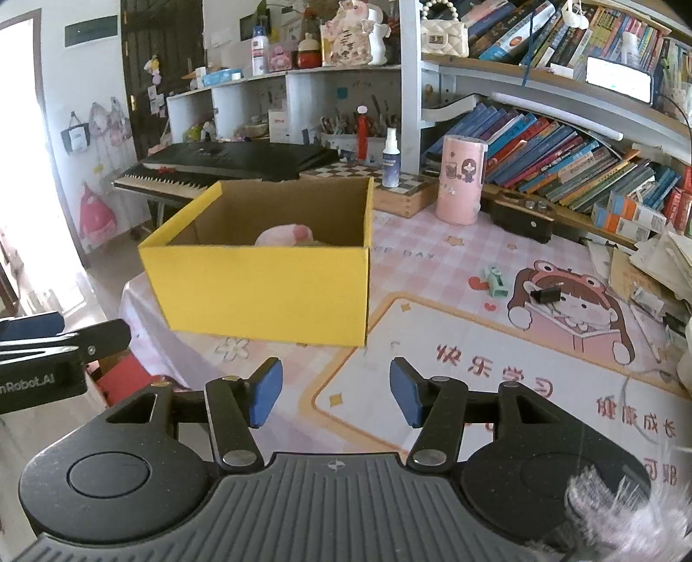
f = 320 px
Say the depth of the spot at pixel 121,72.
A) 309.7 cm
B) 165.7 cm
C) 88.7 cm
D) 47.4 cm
B) 165.7 cm
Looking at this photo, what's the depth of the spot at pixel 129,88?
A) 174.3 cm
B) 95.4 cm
A) 174.3 cm
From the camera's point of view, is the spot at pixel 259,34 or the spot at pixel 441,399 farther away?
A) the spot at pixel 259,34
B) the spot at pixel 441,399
A) the spot at pixel 259,34
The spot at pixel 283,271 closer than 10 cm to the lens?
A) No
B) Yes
A) No
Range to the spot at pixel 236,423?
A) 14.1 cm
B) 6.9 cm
B) 6.9 cm
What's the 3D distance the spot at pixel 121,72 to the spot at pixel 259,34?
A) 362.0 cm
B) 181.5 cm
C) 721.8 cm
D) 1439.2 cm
B) 181.5 cm
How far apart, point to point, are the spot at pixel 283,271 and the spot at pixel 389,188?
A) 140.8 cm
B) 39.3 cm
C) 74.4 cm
B) 39.3 cm
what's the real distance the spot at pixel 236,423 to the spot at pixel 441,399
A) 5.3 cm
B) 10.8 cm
A) 5.3 cm
